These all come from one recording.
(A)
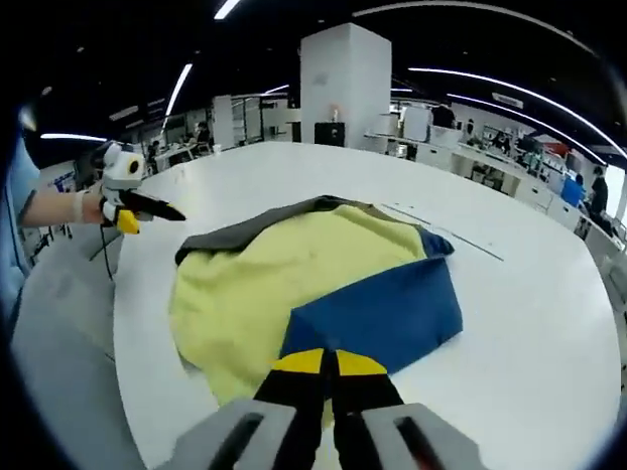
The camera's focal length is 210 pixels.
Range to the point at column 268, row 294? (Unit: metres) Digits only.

0.233

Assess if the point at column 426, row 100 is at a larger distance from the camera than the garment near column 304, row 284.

Yes.

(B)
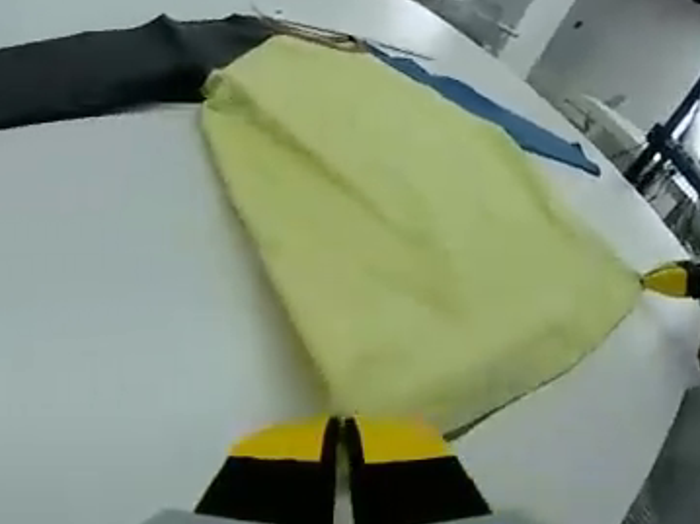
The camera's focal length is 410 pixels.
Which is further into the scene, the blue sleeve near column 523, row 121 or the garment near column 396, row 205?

blue sleeve

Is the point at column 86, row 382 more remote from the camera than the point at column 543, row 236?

No.

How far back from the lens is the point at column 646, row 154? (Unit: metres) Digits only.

0.874

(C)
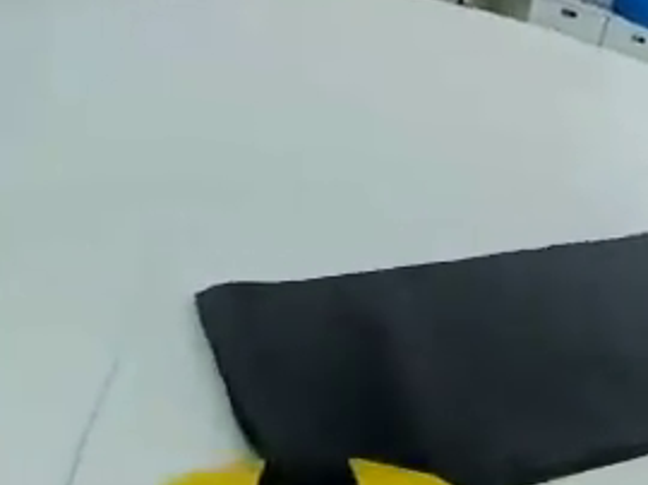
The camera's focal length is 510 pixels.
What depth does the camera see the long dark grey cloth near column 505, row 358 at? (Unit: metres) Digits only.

0.176

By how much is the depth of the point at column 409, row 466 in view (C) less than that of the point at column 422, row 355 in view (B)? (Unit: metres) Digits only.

0.044

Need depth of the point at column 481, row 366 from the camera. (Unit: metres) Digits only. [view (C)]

0.172

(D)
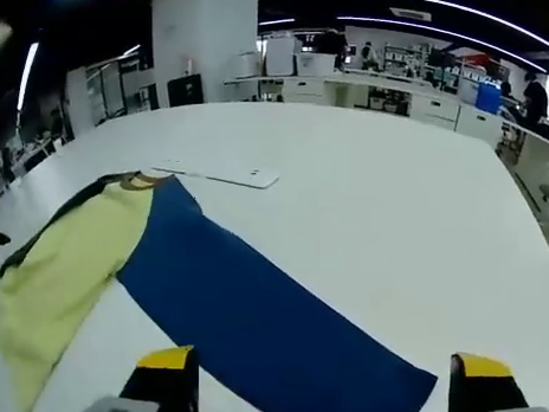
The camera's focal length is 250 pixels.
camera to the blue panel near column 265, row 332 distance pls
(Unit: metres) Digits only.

0.175

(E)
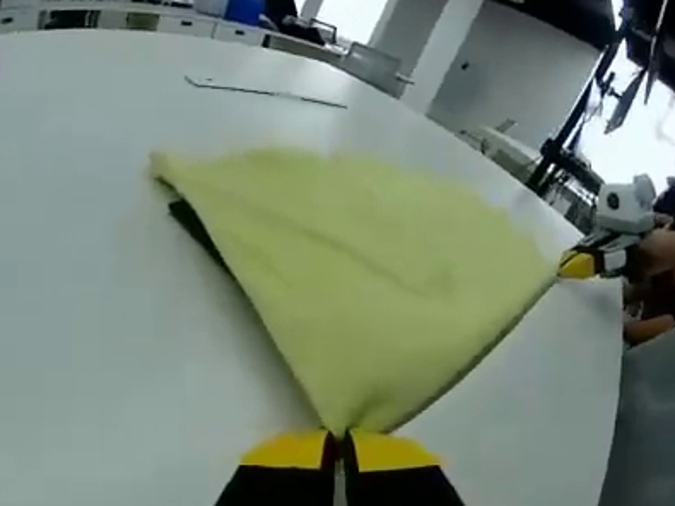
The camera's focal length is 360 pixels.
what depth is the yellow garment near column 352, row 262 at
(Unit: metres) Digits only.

0.213

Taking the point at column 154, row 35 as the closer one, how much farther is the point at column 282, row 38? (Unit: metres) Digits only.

1.707

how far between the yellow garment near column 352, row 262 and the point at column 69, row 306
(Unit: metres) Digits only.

0.155

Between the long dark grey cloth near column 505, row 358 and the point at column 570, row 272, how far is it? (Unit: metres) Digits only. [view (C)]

0.072

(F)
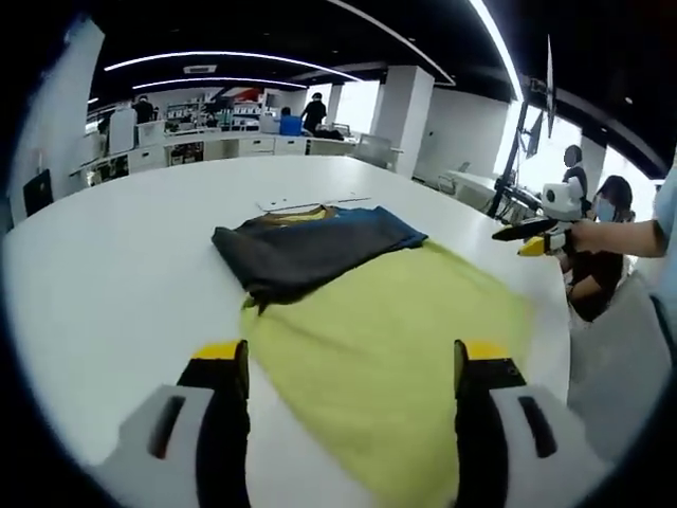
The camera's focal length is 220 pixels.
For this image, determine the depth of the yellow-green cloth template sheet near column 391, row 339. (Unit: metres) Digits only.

0.206

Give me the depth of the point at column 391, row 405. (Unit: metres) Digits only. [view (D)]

0.111

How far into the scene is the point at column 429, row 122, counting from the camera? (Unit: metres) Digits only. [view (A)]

1.879

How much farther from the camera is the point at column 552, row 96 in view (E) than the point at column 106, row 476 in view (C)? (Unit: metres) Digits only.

3.631

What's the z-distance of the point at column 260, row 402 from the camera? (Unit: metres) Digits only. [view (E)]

0.128

